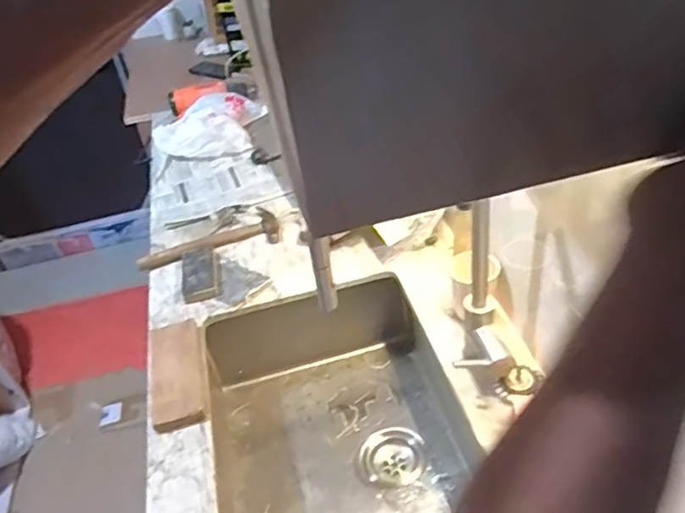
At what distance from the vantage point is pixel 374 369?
1284mm

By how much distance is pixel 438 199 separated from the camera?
26.4 cm

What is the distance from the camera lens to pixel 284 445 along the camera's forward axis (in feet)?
3.912

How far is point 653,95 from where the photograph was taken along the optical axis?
0.833 feet

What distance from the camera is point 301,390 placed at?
1.271 metres

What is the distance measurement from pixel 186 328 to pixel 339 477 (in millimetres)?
384

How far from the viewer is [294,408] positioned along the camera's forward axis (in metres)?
1.242

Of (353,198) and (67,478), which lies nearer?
(353,198)

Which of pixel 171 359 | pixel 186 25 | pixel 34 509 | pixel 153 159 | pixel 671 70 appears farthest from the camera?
pixel 186 25

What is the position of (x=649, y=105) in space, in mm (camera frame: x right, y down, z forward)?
(131, -65, 255)

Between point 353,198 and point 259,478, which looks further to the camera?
point 259,478

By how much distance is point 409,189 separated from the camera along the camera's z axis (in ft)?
0.844

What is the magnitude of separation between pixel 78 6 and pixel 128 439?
2.119 m

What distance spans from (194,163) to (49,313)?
1.442m

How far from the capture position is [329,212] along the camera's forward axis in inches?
10.13

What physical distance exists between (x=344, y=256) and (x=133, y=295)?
1.704 metres

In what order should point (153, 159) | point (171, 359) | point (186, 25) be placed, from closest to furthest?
point (171, 359) < point (153, 159) < point (186, 25)

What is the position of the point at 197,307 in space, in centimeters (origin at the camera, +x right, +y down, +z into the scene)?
(-27.4, 9.7, 117.8)

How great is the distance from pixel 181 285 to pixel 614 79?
3.496 ft

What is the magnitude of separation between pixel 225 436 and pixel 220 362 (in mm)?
151

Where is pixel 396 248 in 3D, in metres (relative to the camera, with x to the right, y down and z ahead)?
(0.107, -0.016, 1.202)

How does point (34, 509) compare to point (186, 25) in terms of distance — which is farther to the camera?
point (186, 25)

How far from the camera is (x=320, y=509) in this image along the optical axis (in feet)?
3.516
